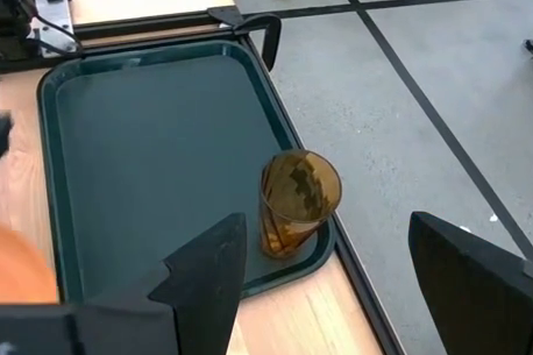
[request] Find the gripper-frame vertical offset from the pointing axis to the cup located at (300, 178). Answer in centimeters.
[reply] down 11.7 centimetres
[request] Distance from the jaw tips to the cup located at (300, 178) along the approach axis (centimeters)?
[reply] approximately 31.1 centimetres
